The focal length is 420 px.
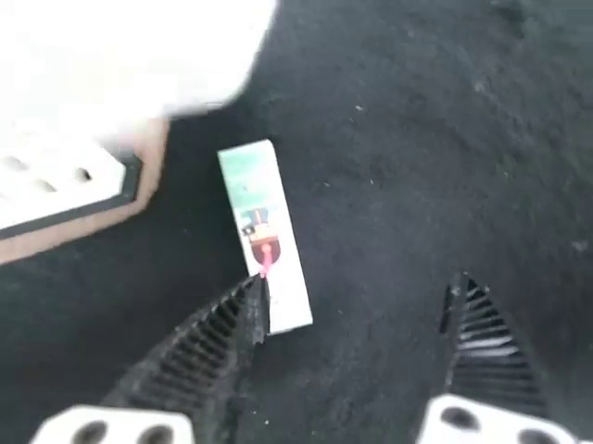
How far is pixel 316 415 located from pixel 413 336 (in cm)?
4.9

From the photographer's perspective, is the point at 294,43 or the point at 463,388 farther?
the point at 294,43

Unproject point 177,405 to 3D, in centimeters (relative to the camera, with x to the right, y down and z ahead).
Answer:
(-2.2, 3.7, 8.3)

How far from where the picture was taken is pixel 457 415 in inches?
2.97

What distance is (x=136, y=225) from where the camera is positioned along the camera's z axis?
13.4cm

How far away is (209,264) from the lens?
5.59 inches

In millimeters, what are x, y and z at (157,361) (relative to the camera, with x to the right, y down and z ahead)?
(-30, 31, 93)

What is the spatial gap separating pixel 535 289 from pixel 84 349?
0.17m

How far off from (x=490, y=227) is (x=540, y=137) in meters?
0.04

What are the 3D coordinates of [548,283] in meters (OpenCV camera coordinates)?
(0.105, 0.027, 0.173)

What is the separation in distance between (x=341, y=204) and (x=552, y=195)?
0.09 m

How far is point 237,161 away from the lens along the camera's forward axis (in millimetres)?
127

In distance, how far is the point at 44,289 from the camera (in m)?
0.13

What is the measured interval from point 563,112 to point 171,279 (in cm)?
15.6

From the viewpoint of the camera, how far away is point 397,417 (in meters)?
0.17

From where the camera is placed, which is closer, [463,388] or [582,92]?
[463,388]

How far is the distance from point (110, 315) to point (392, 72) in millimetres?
124

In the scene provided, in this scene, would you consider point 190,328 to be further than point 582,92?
No

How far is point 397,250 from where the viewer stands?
15.6cm

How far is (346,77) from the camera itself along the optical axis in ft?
0.46

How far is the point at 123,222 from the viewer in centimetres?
13.3
